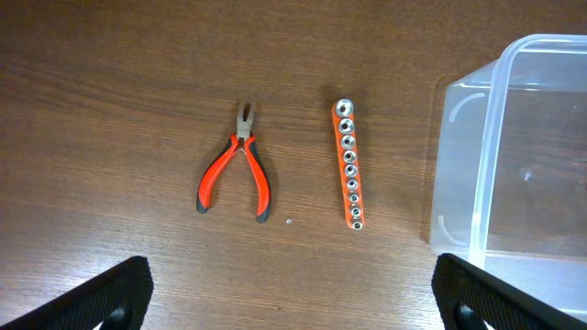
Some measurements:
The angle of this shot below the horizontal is 85°.
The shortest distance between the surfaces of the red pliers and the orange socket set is 0.065 m.
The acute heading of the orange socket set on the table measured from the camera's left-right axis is 82°.
